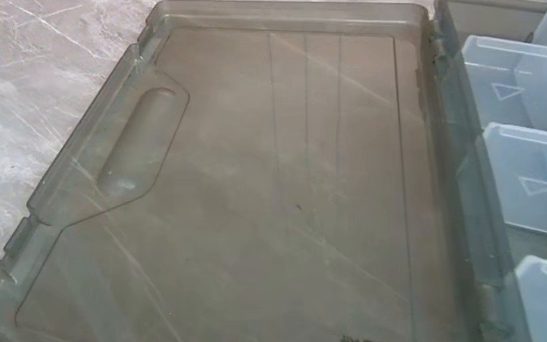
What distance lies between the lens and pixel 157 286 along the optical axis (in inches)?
8.33

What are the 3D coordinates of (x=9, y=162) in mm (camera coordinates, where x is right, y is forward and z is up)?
(-159, 243, 4)

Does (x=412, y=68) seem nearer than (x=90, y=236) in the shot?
No

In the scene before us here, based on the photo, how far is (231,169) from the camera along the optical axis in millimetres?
272

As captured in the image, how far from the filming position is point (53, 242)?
0.693 feet

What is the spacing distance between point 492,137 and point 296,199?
0.092 metres

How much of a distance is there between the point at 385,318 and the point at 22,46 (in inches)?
12.03

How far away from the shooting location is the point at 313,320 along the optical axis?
0.718 ft

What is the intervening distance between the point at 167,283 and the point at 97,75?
0.173 metres

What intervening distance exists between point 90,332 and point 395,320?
0.448ft

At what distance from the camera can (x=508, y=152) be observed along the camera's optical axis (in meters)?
0.248

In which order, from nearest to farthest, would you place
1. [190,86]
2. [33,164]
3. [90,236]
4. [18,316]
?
[18,316], [90,236], [33,164], [190,86]

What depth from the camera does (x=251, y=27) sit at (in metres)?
0.373

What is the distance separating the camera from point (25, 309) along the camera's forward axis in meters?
0.186

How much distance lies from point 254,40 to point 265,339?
9.19 inches

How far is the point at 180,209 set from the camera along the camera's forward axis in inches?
9.63

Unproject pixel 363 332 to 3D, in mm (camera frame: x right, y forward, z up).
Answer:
(36, 221, -66)

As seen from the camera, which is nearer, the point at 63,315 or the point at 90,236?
the point at 63,315

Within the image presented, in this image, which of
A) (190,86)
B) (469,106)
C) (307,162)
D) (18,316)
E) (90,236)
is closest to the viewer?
(18,316)

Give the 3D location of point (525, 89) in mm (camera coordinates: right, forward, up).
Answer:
(135, 310, 44)

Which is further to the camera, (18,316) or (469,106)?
(469,106)

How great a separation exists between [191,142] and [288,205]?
0.069 metres

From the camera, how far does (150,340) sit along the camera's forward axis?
19.3cm
